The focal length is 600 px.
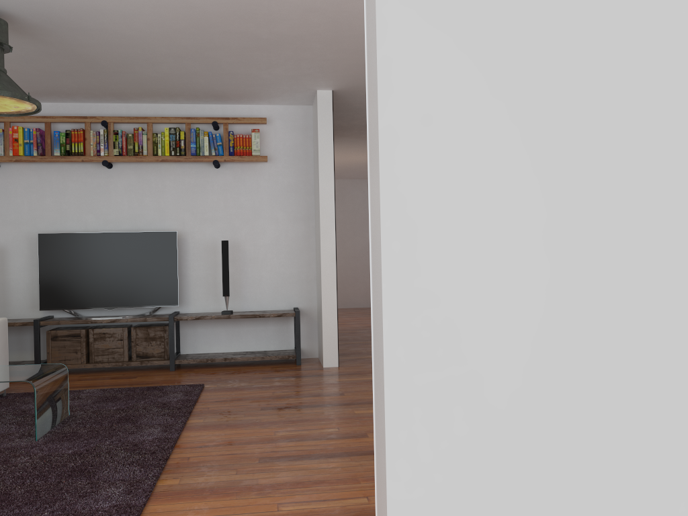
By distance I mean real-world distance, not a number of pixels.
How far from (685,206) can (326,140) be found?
14.9 ft

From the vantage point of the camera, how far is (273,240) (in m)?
5.86

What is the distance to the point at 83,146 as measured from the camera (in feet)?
17.9

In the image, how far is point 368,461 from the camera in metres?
2.88

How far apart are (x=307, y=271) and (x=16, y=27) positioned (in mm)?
3162

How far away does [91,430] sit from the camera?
3.47m

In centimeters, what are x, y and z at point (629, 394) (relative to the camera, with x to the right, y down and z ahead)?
(47, 23, 99)

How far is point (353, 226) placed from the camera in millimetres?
11600

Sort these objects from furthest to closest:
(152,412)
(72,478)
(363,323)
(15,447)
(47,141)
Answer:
(363,323) → (47,141) → (152,412) → (15,447) → (72,478)

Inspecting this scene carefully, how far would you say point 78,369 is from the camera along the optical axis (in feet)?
18.2

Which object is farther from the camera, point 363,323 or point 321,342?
point 363,323

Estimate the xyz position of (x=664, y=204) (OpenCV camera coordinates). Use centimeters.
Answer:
(54, -9, 100)

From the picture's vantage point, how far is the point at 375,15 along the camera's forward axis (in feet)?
3.08

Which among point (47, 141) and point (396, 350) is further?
point (47, 141)

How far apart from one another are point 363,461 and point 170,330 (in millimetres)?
3004

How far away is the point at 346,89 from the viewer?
5383 mm

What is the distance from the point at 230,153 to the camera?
5.65 meters

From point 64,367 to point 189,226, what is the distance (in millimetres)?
2230

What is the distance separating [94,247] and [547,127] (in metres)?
5.20

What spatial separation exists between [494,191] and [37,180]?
5606mm

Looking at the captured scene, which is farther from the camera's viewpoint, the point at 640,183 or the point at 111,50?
the point at 111,50

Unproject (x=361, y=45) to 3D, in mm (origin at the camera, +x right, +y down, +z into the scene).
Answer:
(123, -1521, 4262)

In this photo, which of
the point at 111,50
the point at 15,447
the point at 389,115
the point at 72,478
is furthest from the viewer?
the point at 111,50
